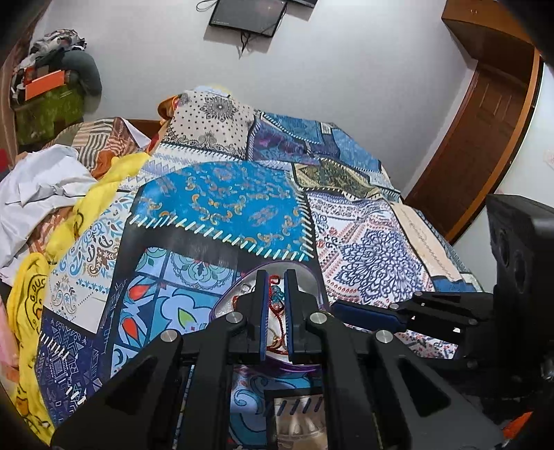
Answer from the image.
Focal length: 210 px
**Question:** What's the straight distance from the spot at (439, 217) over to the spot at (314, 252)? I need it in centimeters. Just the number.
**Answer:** 197

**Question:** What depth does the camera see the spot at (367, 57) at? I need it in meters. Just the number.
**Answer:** 1.09

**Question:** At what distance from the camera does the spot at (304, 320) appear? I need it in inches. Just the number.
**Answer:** 3

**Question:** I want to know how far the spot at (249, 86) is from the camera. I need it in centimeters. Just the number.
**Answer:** 118

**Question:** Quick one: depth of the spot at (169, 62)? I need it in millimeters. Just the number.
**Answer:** 924

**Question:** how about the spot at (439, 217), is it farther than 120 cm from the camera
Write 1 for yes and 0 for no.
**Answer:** 1

